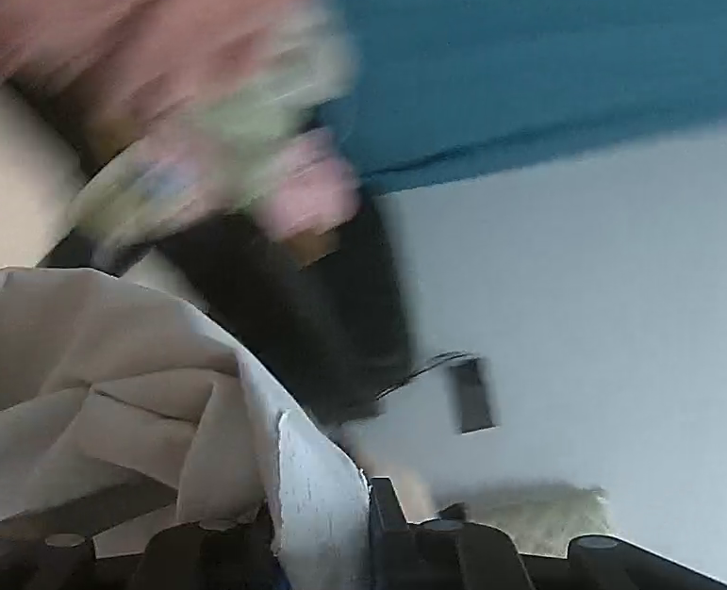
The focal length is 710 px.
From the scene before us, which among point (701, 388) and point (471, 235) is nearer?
point (701, 388)

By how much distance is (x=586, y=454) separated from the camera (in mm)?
1441

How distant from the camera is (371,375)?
148.3cm

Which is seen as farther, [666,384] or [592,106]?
[592,106]

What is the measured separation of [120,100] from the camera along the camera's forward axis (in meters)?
0.88

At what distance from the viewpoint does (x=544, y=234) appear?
1783 mm

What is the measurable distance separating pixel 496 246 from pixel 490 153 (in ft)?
0.96

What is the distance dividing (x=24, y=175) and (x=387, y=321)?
1.28 meters

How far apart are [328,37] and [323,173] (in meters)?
0.28

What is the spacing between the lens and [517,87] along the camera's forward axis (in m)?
1.74

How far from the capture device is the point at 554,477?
1.44 meters

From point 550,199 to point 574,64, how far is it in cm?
37.3

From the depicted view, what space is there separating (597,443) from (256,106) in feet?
3.27

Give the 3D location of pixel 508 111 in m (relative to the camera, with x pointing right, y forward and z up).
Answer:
(0.392, 1.815, 0.494)

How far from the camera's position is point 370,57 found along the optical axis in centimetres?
162.9

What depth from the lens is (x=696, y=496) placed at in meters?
1.32

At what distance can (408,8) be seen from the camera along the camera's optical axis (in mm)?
1524

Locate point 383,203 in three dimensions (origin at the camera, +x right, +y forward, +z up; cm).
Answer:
(5.6, 196.6, 25.9)

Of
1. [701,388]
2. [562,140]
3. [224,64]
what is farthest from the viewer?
[562,140]

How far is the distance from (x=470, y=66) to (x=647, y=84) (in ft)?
1.70

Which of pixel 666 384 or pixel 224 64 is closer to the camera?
pixel 224 64

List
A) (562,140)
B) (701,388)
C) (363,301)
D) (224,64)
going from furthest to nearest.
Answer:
1. (562,140)
2. (363,301)
3. (701,388)
4. (224,64)

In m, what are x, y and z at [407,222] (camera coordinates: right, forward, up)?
(0.123, 1.926, 0.199)
